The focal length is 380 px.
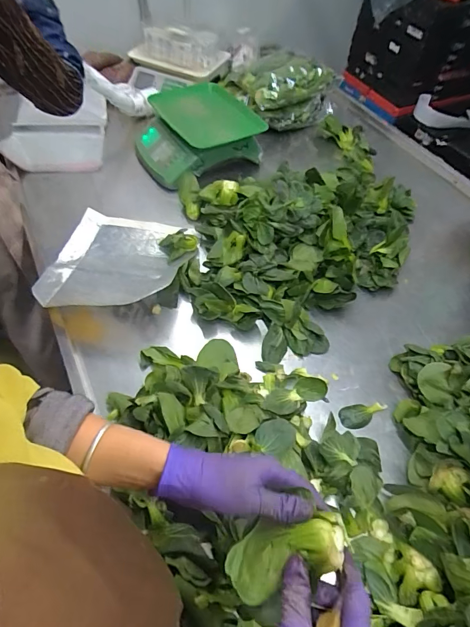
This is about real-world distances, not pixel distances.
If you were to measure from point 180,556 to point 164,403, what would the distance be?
7.52 inches

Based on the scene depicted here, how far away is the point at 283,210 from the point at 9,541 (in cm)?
69.4

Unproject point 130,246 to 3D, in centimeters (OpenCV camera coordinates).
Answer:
(-23.0, -14.8, 84.2)

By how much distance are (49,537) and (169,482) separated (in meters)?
0.151

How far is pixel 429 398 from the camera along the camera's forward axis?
611 mm

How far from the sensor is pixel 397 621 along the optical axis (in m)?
0.448

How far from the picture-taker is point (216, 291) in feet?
2.304

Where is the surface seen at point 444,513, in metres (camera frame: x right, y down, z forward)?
(0.262, 0.251, 0.480)

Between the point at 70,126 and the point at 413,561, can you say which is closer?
the point at 413,561

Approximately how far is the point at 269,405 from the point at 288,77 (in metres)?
0.942

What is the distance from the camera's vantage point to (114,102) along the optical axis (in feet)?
3.365

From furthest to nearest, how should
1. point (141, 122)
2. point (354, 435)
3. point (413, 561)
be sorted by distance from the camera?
point (141, 122) → point (354, 435) → point (413, 561)

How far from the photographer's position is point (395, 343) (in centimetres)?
74.1

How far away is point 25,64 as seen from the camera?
63.3cm

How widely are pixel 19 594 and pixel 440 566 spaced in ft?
1.593

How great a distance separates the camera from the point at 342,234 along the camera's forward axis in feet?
2.555

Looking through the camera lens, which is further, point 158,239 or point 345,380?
point 158,239

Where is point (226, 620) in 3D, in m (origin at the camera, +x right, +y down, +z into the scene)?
(-0.010, 0.363, 0.453)

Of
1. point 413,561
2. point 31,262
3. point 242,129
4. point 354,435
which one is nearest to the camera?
point 413,561

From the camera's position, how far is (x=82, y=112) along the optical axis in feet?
3.443

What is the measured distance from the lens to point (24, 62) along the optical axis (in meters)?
0.630

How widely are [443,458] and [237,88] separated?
3.804ft
